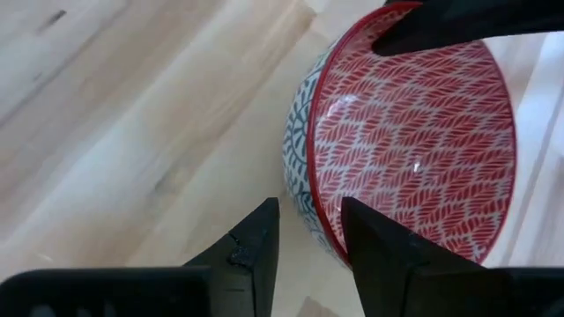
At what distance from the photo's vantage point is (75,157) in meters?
0.123

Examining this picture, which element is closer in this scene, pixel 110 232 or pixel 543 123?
pixel 110 232

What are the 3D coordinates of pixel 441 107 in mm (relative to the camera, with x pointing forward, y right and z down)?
(139, 77, -26)

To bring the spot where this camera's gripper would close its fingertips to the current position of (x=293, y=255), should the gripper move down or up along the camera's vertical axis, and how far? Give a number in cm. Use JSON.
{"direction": "down", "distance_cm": 3.0}

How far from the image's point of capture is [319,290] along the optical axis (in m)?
0.151

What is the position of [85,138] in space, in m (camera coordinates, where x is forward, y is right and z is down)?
(0.125, -0.088, -0.010)

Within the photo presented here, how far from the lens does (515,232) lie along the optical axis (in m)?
0.189

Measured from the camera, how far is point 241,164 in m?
0.143

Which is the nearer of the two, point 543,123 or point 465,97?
point 465,97

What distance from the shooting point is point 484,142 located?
13.5cm

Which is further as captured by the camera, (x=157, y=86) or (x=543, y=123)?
(x=543, y=123)

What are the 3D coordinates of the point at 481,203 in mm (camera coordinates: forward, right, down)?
(131, 91, 20)

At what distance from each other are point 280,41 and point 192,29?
0.045m

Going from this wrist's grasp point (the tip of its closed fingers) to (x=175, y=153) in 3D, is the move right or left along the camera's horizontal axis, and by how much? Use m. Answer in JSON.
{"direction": "left", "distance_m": 0.061}

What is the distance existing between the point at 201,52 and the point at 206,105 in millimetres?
26

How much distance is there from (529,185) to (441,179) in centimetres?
10.6

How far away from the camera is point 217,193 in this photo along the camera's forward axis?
0.139 metres

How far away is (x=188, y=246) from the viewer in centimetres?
13.4

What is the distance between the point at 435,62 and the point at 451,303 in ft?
0.387

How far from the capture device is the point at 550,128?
0.201m

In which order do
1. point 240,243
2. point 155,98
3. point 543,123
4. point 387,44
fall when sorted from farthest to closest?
point 543,123
point 155,98
point 387,44
point 240,243

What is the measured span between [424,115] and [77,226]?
0.168 meters

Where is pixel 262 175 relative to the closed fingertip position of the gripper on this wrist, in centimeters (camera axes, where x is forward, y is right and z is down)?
(3.6, -2.1, -1.2)

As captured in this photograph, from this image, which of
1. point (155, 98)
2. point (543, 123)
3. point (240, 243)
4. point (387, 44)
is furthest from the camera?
point (543, 123)

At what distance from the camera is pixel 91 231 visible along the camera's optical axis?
0.124 m

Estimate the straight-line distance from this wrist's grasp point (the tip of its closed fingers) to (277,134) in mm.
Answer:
53

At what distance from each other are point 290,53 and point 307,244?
0.102 m
